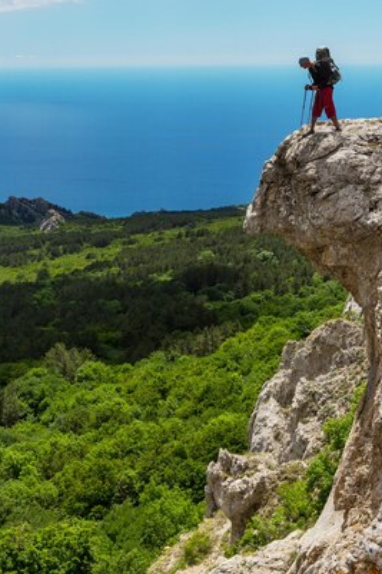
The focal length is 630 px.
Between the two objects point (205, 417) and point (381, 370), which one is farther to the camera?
point (205, 417)

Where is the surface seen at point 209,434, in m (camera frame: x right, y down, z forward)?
(1.36, 10.78, 47.44)

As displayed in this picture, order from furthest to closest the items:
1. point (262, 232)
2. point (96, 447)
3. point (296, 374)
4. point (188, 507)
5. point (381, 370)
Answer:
1. point (96, 447)
2. point (188, 507)
3. point (296, 374)
4. point (262, 232)
5. point (381, 370)

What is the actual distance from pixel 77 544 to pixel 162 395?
33715 millimetres

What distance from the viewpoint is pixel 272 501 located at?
24.9 m

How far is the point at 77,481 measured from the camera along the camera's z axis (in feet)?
157

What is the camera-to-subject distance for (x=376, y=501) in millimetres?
14234

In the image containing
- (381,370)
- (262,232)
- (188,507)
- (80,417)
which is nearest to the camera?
(381,370)

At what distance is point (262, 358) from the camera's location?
6471cm

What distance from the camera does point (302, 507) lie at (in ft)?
74.3

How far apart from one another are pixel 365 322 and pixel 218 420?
32.9 metres

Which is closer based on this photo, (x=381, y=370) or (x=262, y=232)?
(x=381, y=370)

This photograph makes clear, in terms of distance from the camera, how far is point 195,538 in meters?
30.3

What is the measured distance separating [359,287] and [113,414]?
4929 centimetres

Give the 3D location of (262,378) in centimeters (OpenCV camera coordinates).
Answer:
(641, 817, 5771)

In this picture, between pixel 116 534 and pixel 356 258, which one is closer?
pixel 356 258

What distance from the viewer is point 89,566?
32.6 m

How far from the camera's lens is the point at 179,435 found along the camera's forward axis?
168ft

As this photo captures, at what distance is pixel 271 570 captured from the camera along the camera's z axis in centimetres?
1927

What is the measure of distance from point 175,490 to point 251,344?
94.5 feet

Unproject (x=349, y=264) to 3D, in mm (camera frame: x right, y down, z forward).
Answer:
(4073, -599, 16328)

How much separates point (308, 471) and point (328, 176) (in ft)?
39.2

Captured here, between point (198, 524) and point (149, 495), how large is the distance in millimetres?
8961
